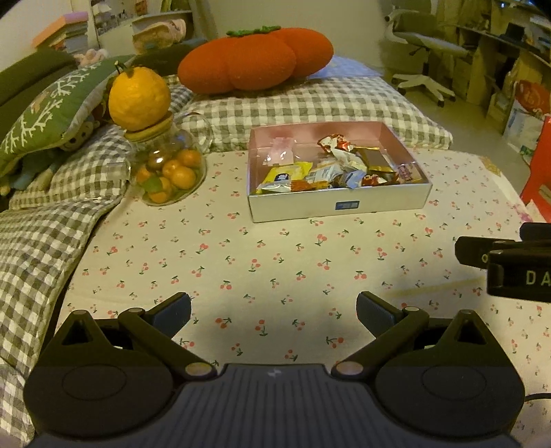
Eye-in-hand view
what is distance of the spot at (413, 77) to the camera 58.4 inches
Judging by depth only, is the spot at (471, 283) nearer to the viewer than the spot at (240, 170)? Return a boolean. true
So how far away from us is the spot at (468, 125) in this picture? 47.8 inches
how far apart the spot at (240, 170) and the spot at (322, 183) 6.1 inches
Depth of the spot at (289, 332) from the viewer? 9.5 inches
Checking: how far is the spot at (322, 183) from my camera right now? 13.1 inches
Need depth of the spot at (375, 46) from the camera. 63.7 inches
